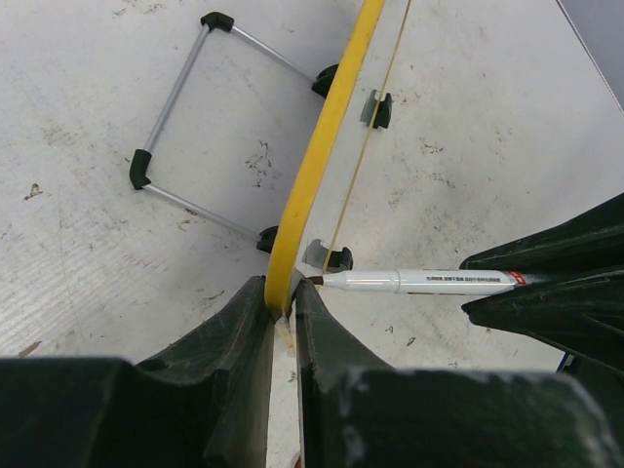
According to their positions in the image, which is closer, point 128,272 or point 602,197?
point 128,272

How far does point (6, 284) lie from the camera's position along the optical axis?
0.758ft

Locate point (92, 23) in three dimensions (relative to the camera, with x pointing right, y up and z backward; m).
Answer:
(-0.149, 0.142, -0.279)

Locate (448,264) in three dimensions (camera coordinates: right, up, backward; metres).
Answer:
(0.127, -0.029, -0.397)

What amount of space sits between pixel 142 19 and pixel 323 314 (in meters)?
0.286

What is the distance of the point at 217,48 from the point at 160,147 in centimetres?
9.6

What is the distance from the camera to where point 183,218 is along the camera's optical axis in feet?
0.939

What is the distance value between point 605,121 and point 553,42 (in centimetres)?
13.2

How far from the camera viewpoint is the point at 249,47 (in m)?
0.335

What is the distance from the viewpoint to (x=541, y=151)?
0.499 metres

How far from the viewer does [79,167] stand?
260 mm

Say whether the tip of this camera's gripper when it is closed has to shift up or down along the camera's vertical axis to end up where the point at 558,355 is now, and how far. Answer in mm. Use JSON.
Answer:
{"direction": "down", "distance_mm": 110}

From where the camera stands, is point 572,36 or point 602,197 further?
point 572,36

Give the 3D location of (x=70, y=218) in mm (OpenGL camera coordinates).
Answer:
(-149, 9, -253)

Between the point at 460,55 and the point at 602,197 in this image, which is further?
the point at 602,197

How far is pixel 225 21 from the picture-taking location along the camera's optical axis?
12.63 inches

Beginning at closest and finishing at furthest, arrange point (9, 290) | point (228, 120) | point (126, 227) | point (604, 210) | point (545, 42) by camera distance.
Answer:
point (604, 210), point (9, 290), point (126, 227), point (228, 120), point (545, 42)

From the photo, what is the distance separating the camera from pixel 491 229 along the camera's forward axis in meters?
0.434

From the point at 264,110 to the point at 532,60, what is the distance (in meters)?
0.380

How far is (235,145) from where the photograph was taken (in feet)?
1.033

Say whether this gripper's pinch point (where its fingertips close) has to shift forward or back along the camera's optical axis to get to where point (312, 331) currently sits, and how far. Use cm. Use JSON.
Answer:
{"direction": "back", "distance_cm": 5.5}

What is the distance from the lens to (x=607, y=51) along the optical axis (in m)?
0.614

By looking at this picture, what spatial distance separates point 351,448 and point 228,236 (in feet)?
0.906

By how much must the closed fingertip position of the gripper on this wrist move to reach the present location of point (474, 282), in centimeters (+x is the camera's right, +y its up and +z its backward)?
(7.3, 0.0, -1.6)

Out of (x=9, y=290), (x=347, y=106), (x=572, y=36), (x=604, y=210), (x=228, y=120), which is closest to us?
(x=347, y=106)

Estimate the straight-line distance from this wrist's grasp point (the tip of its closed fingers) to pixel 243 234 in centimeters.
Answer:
16.2

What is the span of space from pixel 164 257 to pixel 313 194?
0.653 feet
